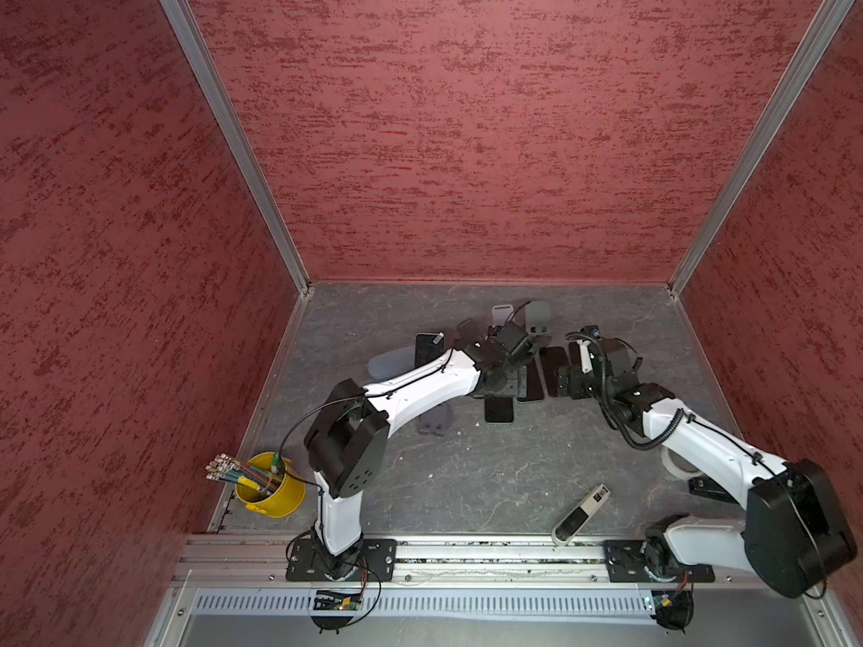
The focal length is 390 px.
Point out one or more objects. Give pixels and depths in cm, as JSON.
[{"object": "silver black remote device", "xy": [562, 534], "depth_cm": 76.1}, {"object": "bundle of coloured pens", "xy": [222, 467], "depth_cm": 69.7}]
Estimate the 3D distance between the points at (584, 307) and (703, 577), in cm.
69.7
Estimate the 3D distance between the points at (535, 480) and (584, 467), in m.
0.117
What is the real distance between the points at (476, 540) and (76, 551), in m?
0.629
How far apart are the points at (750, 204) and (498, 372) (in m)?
0.793
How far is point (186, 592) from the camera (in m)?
0.729
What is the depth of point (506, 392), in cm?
78.9
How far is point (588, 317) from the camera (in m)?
1.154
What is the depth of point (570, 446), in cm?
90.8
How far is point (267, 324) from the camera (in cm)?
107.9
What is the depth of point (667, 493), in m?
0.849
